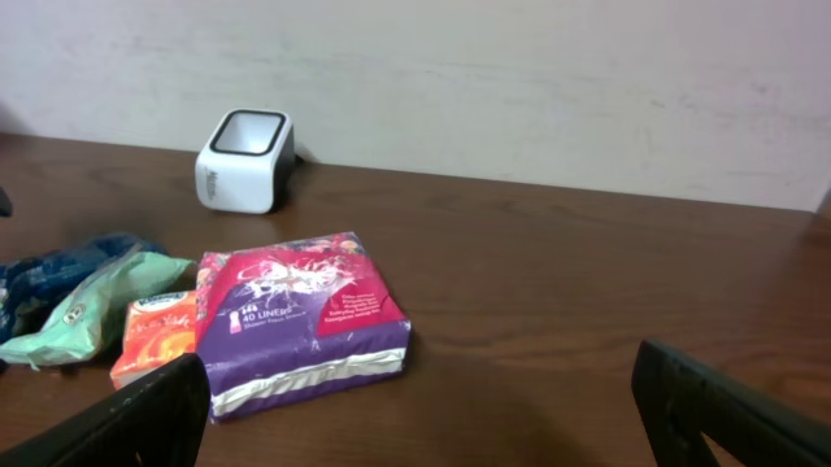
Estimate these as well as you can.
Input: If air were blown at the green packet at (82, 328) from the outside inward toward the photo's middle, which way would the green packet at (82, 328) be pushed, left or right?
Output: Right
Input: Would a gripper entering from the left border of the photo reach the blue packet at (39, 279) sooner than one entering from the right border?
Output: Yes
